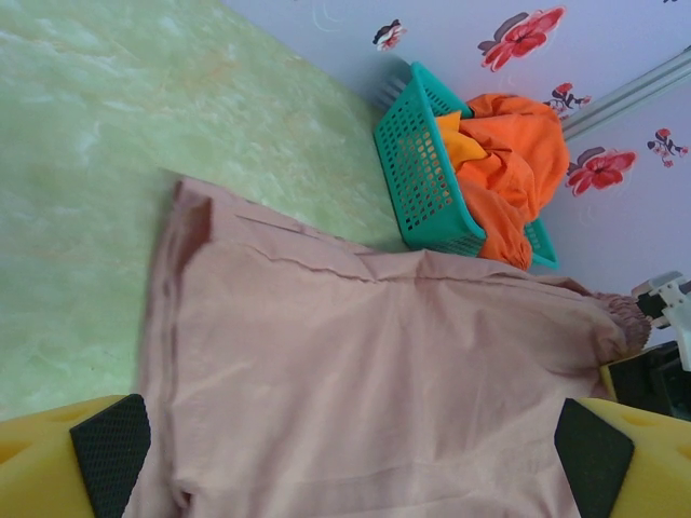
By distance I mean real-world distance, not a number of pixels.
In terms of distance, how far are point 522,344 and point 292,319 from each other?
23.0cm

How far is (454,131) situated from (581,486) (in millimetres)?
523

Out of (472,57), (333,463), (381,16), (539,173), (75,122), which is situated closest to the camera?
(75,122)

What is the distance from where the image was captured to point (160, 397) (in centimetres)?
25.2

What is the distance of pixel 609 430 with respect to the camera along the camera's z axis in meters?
0.07

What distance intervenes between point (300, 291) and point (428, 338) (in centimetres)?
15.1

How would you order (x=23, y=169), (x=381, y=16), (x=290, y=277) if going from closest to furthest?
1. (x=23, y=169)
2. (x=290, y=277)
3. (x=381, y=16)

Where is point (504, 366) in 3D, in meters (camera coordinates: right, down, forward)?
(0.154, 0.104, 0.408)

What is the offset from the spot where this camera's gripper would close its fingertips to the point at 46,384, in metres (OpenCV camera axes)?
(-0.153, 0.034, 0.118)

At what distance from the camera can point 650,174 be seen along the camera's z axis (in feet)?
2.39

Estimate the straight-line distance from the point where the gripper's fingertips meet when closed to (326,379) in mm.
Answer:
265

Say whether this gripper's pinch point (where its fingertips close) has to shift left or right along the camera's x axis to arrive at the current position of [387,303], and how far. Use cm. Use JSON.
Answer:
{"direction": "right", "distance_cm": 4.2}

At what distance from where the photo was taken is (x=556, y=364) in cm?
40.9

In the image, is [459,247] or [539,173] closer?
[459,247]

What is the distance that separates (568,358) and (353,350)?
0.21m

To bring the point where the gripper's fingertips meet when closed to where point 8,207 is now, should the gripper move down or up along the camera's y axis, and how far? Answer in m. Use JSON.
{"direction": "up", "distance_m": 0.058}

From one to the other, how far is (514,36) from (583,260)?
0.42 metres

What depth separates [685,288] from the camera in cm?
35.7

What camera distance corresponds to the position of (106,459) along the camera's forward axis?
0.261ft

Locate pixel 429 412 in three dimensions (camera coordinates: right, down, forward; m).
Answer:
(0.078, 0.144, 0.396)

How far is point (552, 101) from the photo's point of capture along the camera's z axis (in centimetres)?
75.3

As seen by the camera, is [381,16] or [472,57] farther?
[472,57]

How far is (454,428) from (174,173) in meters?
0.33

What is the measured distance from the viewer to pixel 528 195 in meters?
0.62

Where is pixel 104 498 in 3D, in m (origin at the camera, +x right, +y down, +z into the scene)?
(-0.046, 0.045, 0.079)

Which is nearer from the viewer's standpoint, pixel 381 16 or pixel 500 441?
pixel 500 441

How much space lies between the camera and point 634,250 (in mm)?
727
